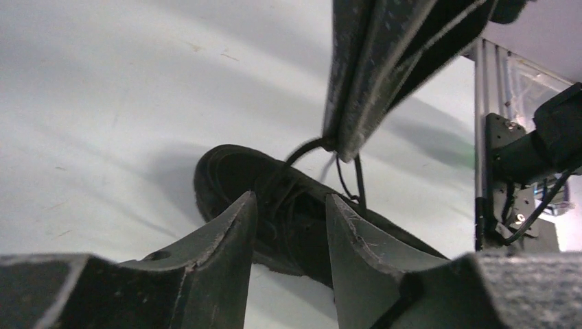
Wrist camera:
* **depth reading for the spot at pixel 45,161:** 11.4 inches
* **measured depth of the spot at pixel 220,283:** 2.9 inches
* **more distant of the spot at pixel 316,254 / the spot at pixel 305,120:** the spot at pixel 305,120
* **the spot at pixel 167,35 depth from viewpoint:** 15.8 inches
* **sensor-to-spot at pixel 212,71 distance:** 15.5 inches
